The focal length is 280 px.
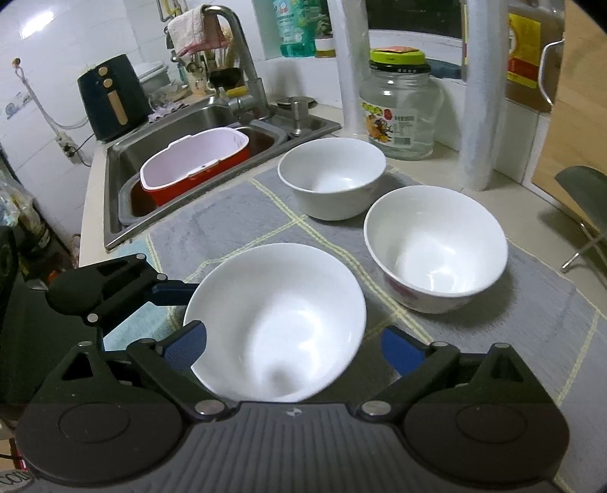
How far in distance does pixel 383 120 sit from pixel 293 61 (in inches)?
15.28

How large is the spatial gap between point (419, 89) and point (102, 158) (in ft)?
2.76

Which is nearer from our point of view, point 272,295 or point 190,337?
point 190,337

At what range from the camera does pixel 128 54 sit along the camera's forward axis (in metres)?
1.10

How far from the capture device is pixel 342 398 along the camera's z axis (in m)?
0.17

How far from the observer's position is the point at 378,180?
0.781ft

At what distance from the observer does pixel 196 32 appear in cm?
40.6

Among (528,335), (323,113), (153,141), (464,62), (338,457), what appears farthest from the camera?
(153,141)

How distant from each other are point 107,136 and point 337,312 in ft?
3.37

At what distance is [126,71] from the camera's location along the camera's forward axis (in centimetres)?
70.3

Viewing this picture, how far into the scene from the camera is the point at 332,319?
183 mm

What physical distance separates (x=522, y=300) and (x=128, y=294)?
302 mm

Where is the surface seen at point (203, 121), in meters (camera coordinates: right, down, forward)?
(-0.296, -0.453, 0.814)

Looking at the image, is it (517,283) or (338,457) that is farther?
(517,283)

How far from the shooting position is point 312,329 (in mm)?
198

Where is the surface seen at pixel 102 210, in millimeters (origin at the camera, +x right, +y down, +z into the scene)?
(-346, -89, 421)

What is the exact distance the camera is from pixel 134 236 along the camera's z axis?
0.34 m
